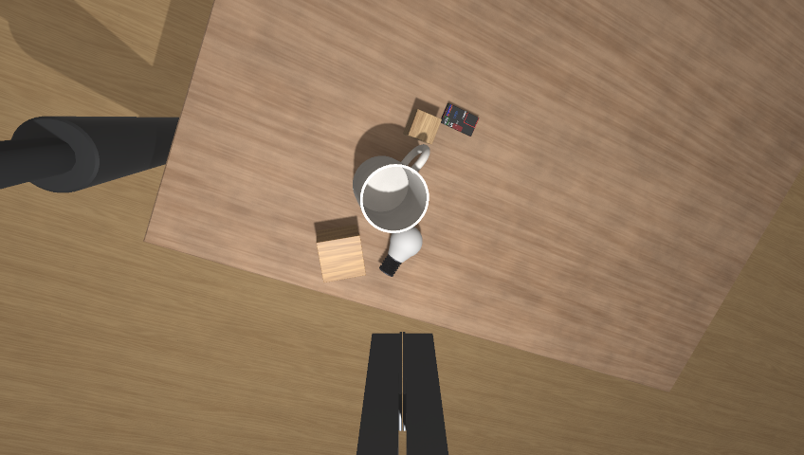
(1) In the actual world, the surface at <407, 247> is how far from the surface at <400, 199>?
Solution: Approximately 7.4 centimeters.
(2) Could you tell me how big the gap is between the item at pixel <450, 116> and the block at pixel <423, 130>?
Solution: Approximately 0.8 centimeters.
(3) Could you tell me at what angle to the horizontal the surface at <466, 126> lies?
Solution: Approximately 1°.
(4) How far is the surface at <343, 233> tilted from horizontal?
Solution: Approximately 89°.
